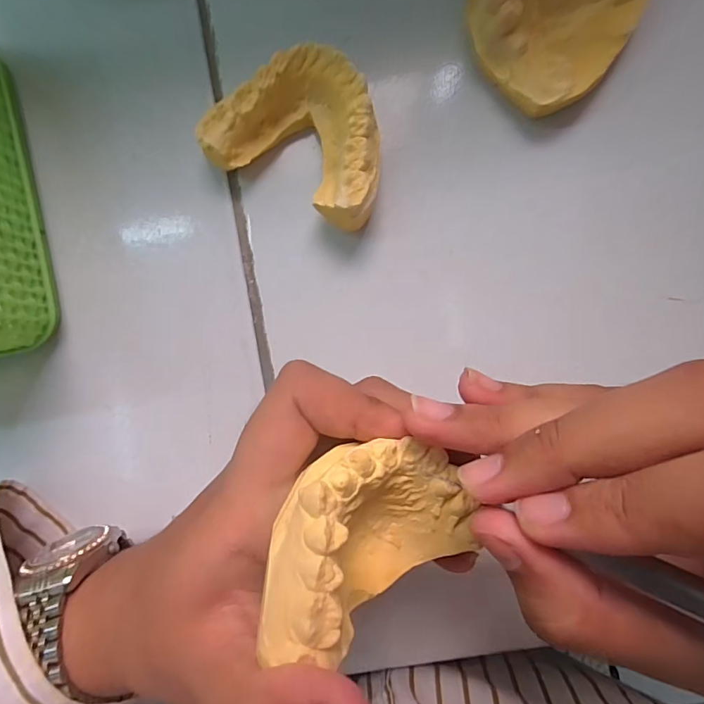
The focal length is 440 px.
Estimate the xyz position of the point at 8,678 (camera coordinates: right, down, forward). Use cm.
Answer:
(-10.4, 9.8, 12.7)

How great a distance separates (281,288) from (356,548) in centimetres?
11.2

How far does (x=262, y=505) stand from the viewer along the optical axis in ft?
0.367

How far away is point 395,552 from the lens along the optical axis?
0.125 m

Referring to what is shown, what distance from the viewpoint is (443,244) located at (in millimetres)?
195

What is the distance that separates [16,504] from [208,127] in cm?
17.7

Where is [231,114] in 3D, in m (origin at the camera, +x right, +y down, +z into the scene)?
(-0.045, -0.089, 0.168)

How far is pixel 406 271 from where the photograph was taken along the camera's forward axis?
193 mm

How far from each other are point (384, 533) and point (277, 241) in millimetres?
125

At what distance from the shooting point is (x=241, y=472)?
0.115 metres

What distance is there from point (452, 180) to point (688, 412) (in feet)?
0.467

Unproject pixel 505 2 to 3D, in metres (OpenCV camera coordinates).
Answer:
(0.054, -0.124, 0.163)

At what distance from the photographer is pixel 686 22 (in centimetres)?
19.3

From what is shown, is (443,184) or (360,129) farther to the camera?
(443,184)

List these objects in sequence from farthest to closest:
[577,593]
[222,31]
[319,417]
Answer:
[222,31], [319,417], [577,593]

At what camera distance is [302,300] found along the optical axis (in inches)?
7.50

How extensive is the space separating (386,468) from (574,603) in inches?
1.88

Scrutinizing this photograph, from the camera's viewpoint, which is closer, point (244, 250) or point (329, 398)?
point (329, 398)

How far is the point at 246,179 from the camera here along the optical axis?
18.8cm

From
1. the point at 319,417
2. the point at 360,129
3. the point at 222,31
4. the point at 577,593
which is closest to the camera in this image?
the point at 577,593

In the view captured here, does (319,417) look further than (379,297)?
No

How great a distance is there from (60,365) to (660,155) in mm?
284

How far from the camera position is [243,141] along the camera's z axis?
0.175 meters
